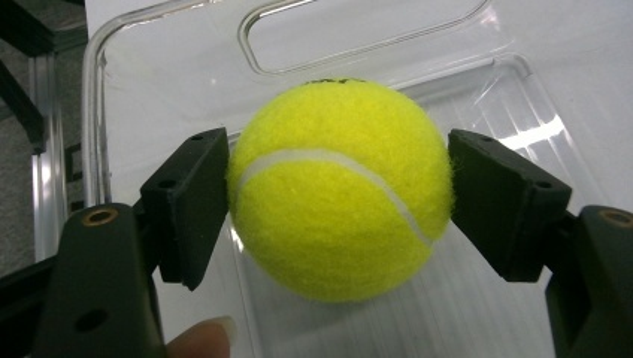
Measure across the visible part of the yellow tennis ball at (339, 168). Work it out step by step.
Real size ≈ 5.3 cm
Opposite edges: (339, 79), (339, 302)
Size in pixels = 302 - 79 = 223 px
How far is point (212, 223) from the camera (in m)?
0.085
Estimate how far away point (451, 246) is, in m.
0.123
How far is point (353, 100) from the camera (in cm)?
7.1
